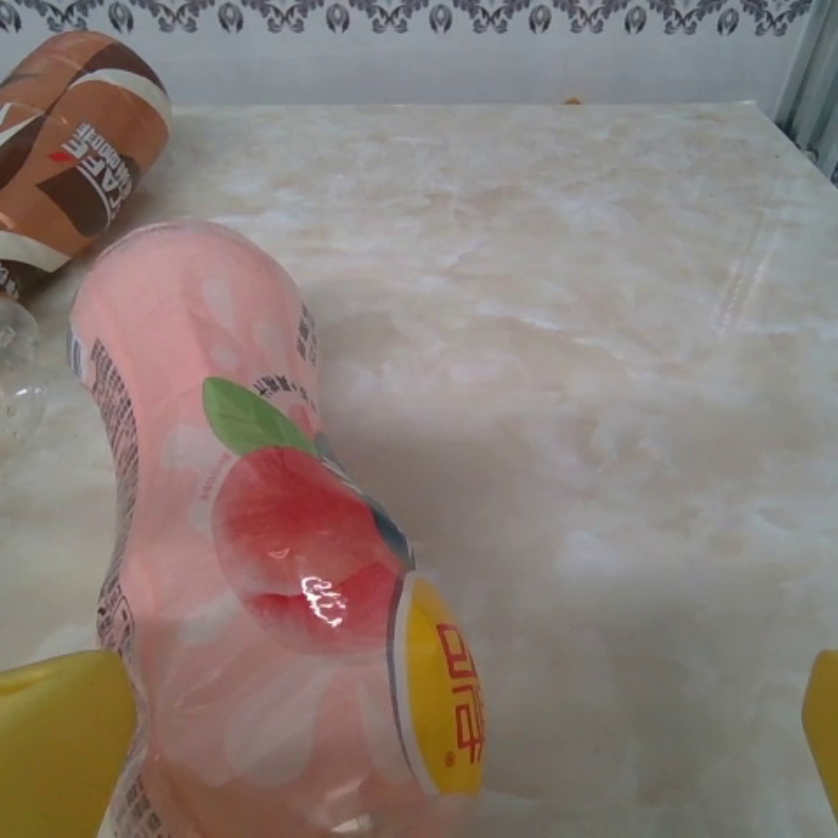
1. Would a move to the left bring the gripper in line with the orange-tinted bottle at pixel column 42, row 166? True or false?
true
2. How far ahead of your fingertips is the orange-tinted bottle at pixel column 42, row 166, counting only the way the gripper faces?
~0.199 meters
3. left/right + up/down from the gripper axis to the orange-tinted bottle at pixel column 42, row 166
0.157 meters left, 0.050 meters up
